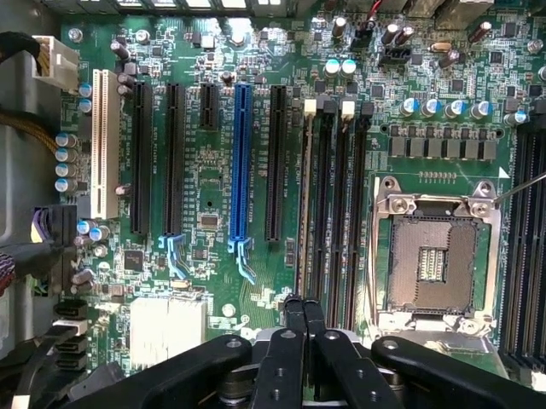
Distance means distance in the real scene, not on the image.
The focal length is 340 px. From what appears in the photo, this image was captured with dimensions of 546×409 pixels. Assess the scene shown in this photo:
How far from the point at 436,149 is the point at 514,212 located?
6.1 cm

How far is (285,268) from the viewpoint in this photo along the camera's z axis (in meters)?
0.21

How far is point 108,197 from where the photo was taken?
7.75 inches

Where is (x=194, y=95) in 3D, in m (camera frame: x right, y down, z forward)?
(-0.047, -0.068, 0.203)

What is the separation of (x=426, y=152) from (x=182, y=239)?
15.4 cm

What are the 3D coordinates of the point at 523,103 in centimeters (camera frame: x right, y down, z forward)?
(14.6, -6.1, 19.4)

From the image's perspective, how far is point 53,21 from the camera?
0.20m

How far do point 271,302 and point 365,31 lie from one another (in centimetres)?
16.4

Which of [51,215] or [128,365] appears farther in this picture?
[128,365]

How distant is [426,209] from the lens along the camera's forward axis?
0.657ft

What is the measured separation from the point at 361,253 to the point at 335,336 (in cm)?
9.8

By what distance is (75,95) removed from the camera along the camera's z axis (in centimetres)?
20.6

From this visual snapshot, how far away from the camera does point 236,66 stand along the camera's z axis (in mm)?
201

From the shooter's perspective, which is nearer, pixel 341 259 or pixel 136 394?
pixel 136 394

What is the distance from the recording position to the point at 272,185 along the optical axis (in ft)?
0.65

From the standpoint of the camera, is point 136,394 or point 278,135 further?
point 278,135

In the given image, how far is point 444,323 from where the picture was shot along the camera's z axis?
0.657 feet

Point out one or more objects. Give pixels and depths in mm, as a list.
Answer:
- motherboard [213, 169]: 206 mm
- open processor socket [434, 256]: 200 mm
